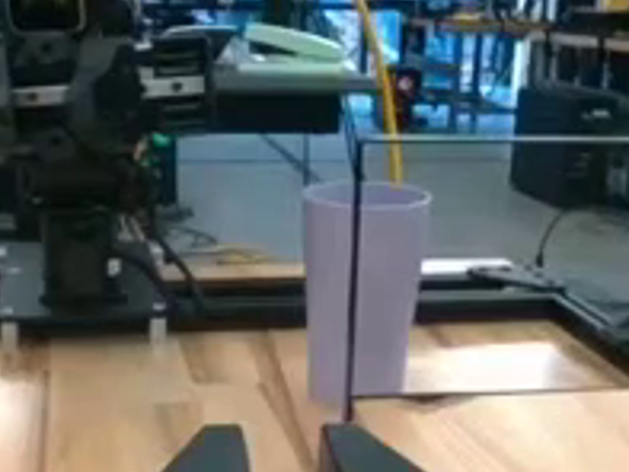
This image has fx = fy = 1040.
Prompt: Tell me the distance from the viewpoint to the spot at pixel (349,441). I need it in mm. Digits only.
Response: 101

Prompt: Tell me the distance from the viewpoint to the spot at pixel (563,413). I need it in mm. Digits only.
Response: 537

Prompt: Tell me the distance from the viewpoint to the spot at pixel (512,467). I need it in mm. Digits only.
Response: 477

